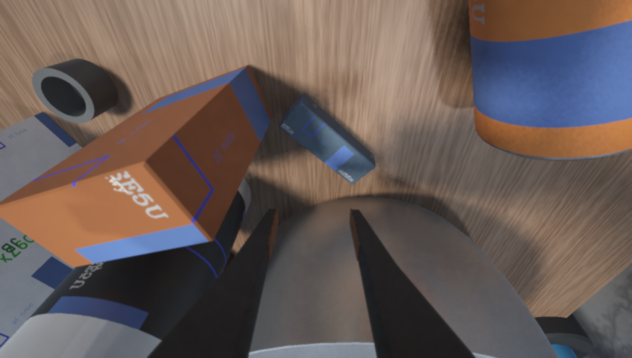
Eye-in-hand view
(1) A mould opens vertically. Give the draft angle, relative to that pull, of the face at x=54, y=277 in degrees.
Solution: 0
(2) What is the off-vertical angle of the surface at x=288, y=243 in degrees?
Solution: 10
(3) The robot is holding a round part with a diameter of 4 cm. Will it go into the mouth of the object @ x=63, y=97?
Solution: no
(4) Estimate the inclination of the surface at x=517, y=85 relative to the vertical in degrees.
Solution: 33
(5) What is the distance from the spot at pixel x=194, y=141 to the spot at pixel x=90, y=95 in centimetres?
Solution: 11
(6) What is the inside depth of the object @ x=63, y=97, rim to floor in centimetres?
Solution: 2
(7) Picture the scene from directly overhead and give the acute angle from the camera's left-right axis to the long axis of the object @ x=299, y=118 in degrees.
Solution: 41
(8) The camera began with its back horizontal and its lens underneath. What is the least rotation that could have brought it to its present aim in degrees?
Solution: 37
